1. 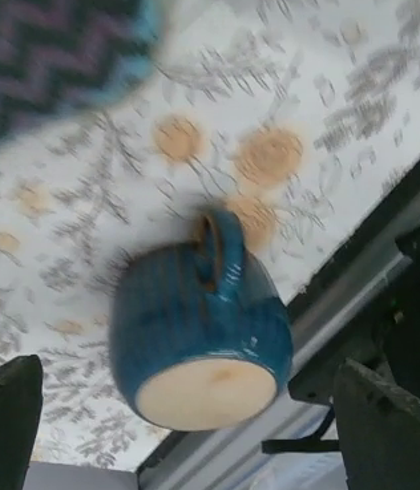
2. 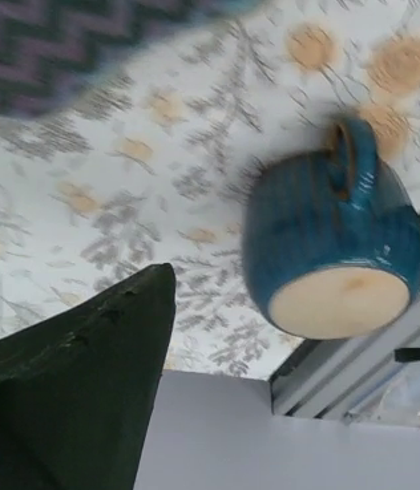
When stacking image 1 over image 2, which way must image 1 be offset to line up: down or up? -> up
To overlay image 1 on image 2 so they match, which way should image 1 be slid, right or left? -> right
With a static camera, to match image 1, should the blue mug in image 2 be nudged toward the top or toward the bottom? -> toward the bottom
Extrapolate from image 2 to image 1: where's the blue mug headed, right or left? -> left
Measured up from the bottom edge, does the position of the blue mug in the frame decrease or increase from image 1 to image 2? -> increase
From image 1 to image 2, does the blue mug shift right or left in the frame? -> right
